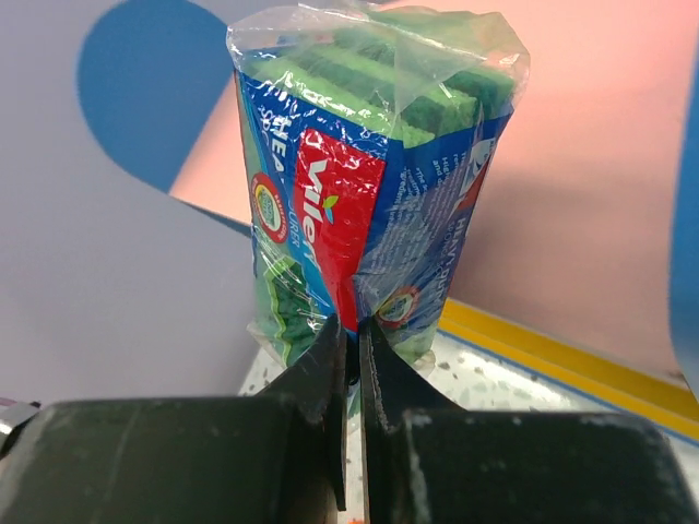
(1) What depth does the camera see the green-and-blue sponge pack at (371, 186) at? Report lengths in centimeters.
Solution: around 10.2 centimetres
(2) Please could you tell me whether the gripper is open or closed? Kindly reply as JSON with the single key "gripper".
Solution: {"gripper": "closed"}
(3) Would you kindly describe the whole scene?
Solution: A black two-fingered gripper is at the bottom of the view, with a clear plastic pack of green scouring pads at its fingertips. The pack has a blue label with a red logo panel. Behind it are pink, blue and pale grey surfaces, a yellow strip and a white speckled surface.
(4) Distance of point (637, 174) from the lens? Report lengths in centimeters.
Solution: around 16.4 centimetres
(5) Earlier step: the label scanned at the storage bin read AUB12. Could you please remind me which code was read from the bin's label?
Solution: AUB12
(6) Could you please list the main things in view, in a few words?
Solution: Wrapped pack of green scourers, black gripper, coloured panels, speckled surface
